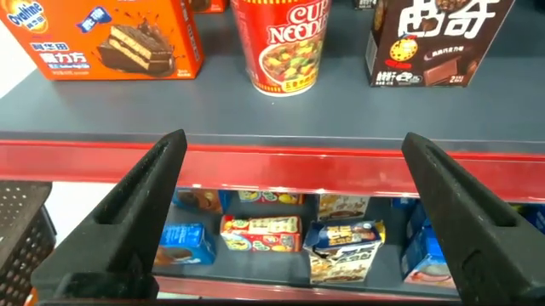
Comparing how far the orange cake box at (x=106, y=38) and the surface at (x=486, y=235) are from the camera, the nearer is the surface at (x=486, y=235).
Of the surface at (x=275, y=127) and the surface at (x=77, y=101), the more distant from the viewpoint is the surface at (x=77, y=101).
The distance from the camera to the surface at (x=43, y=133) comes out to 25.0 cm.
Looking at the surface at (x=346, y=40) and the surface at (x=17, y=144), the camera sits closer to the surface at (x=17, y=144).
